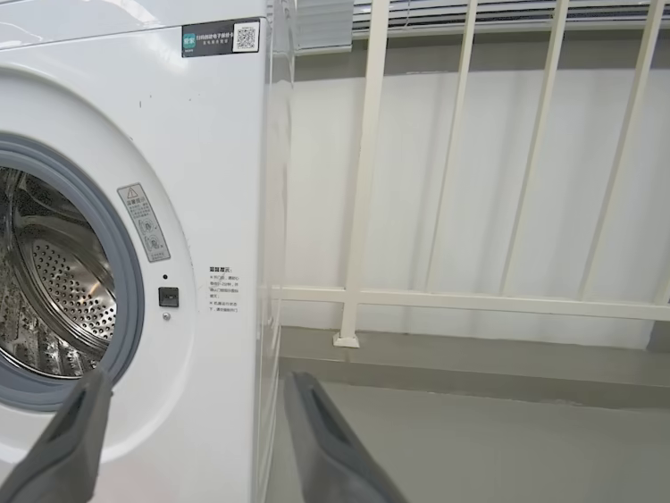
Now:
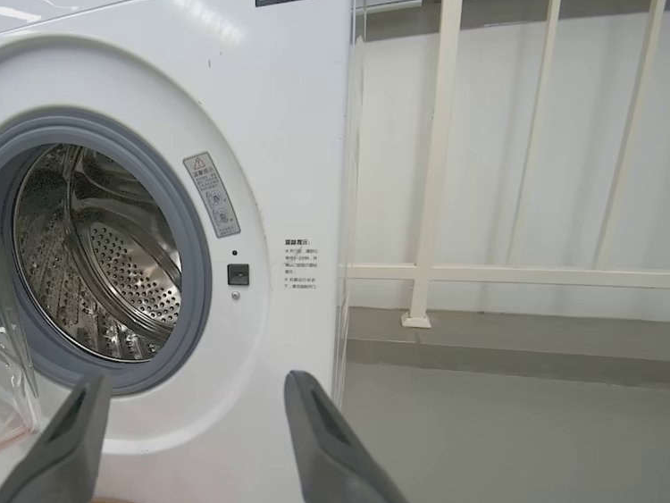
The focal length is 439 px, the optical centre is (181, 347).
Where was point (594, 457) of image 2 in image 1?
[499, 466]
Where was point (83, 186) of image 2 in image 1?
[26, 203]
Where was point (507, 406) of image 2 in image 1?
[425, 420]
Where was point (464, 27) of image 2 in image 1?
[388, 74]
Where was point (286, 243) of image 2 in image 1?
[210, 270]
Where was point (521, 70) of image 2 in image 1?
[437, 115]
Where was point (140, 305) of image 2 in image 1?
[82, 321]
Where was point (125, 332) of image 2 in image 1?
[66, 349]
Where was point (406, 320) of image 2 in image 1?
[336, 340]
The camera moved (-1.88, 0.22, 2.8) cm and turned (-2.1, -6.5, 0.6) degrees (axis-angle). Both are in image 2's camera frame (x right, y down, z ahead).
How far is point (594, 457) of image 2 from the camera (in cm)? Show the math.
Same point in image 1: (499, 466)
Lens distortion: too large to triangulate
Depth ≈ 82.2 cm
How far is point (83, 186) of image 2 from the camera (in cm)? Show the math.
Same point in image 1: (26, 203)
Lens distortion: small
Corrected for the turn = (26, 203) rotated by (2.1, 6.5, -0.6) degrees = (77, 191)
Disparity in x = 77 - 83 = -6 px, too small to triangulate
Depth ≈ 88.0 cm
